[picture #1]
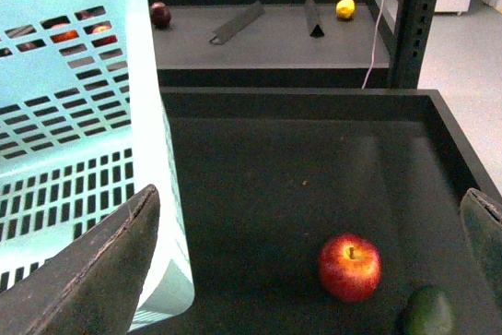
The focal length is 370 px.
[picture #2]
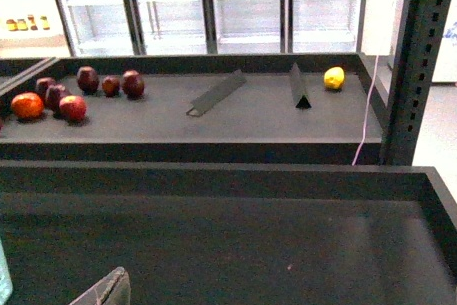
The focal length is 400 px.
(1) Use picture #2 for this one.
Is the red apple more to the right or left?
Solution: left
